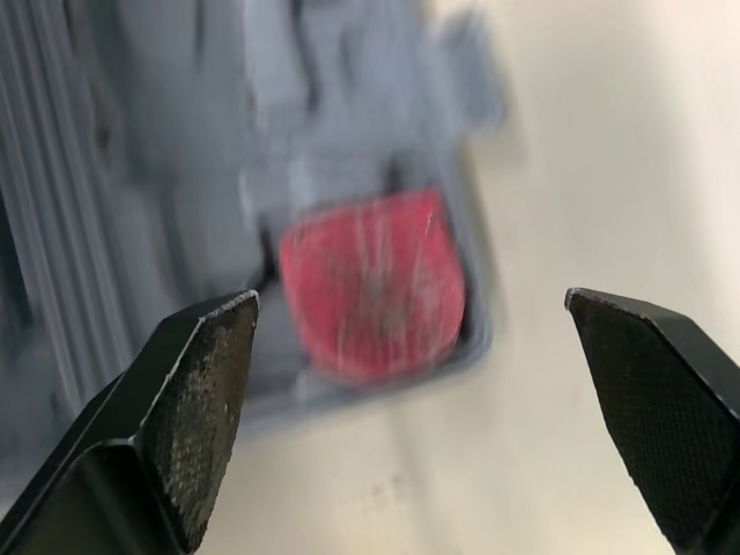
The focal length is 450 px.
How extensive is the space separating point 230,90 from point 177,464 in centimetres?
12.0

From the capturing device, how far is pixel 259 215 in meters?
0.144

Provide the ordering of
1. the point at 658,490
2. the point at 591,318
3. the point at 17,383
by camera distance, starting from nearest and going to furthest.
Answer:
1. the point at 658,490
2. the point at 591,318
3. the point at 17,383

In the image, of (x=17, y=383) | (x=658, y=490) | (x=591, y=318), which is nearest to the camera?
(x=658, y=490)

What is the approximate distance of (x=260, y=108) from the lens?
5.71 inches

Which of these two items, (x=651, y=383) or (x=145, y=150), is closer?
(x=651, y=383)

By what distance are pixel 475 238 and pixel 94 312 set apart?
12.4 cm

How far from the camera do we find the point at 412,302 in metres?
0.141

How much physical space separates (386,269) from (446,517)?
0.092 m

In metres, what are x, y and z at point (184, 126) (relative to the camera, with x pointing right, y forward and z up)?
(-0.058, 0.142, 0.048)

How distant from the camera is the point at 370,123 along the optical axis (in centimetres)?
15.0

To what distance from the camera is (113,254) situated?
13.4 cm

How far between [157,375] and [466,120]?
0.433 feet

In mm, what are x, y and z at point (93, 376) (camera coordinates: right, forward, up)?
(-81, 131, -28)

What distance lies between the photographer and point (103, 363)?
0.433 ft

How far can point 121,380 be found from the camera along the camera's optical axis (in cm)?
6.2

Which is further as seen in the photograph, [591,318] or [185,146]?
[185,146]

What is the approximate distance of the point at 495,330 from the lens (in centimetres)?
15.4

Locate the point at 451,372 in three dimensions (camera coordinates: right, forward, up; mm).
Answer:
(28, 153, -32)

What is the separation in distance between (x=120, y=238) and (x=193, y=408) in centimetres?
9.0

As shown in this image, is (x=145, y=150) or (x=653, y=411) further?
(x=145, y=150)

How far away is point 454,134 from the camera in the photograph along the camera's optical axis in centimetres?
15.4
